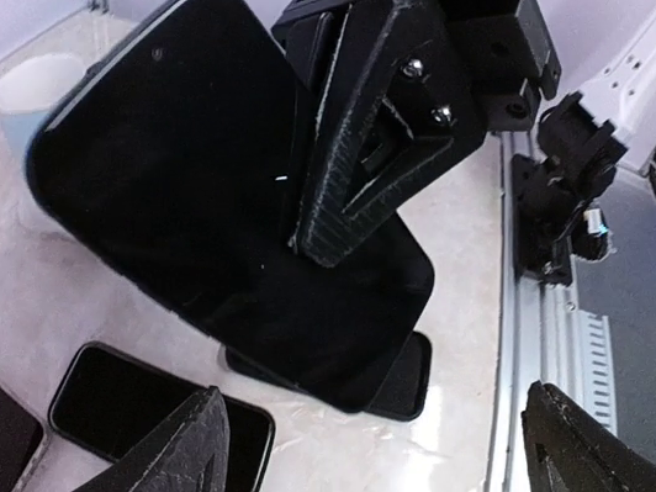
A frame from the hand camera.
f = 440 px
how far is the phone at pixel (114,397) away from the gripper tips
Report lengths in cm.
About 23.9 cm.
